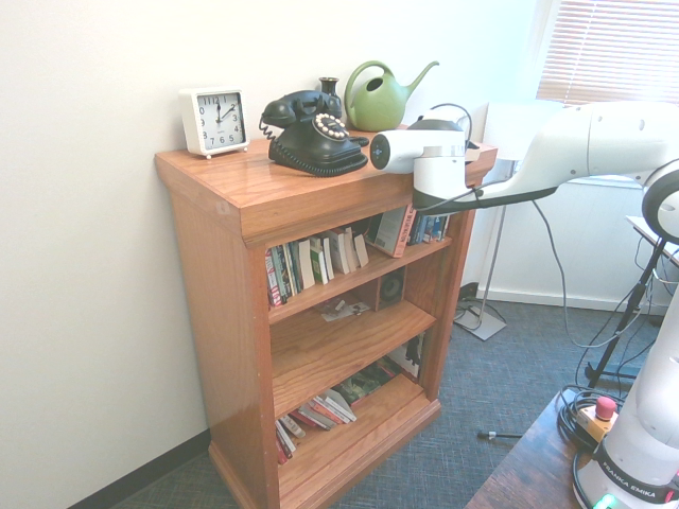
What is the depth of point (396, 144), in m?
0.803
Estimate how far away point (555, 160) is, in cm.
66.1
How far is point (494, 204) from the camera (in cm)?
75.3
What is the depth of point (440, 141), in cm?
77.2
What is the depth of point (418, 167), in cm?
80.7
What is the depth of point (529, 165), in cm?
69.0
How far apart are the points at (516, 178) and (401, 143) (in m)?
0.216
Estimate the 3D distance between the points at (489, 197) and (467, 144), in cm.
31.5
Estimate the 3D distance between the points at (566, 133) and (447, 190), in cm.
21.4
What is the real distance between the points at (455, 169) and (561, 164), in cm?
18.3
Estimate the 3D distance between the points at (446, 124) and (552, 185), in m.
0.213
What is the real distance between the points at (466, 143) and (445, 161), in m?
0.271
